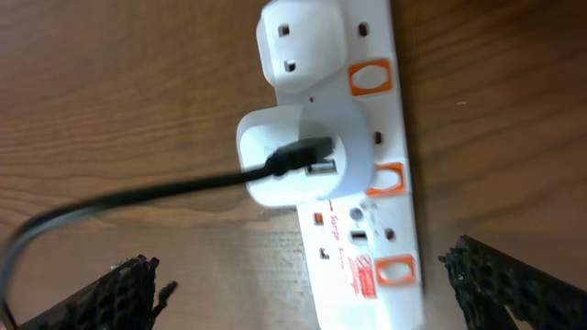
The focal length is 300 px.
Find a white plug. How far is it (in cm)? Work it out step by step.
Position in the image: (300, 27)
Edge pixels: (259, 50), (345, 40)
Span in pixels = sqrt((345 - 259)^2 + (50 - 40)^2) = 87 px
Actual span: about 4.6 cm
Distance = focal length * actual span / span in pixels = 300 * 4.6 / 87 = 15.9 cm
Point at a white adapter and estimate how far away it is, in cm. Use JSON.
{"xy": [271, 127], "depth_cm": 13.8}
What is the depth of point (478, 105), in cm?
15.8
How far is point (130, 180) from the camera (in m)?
0.26
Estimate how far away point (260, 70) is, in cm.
19.6
